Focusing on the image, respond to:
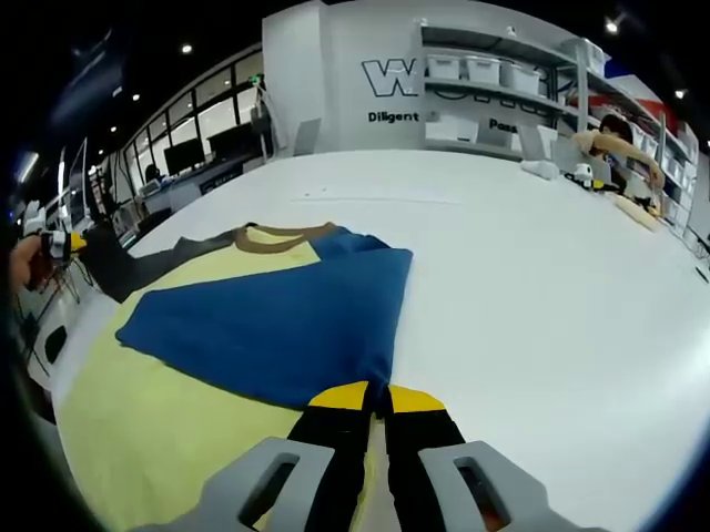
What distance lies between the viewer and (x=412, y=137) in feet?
6.947

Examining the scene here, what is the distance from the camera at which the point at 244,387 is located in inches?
4.64

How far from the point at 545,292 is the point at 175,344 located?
32.3cm

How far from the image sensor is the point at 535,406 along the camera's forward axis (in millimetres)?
96

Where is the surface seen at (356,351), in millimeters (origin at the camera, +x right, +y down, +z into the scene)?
(-6, 43, 131)

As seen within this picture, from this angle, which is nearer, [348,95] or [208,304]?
[208,304]

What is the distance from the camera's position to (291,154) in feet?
6.994

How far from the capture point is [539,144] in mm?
1081

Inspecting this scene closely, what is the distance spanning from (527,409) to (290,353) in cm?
15.0

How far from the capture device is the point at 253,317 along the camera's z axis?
16.3 centimetres

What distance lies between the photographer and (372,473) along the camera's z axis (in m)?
0.081

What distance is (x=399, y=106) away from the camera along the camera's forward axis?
193.1cm

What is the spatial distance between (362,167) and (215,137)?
11.848 feet

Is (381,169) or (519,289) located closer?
(519,289)

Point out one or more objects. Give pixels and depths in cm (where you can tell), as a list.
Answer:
- person (621, 139)
- white table (533, 288): 17.2 cm
- blue panel (277, 321): 15.8 cm
- dark grey sleeve (133, 266)
- brown collar (277, 233): 27.2 cm

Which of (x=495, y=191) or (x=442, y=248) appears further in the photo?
(x=495, y=191)

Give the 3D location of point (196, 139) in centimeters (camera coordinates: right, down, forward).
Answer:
(-207.2, -168.9, 189.6)

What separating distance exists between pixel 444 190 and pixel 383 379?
0.363m
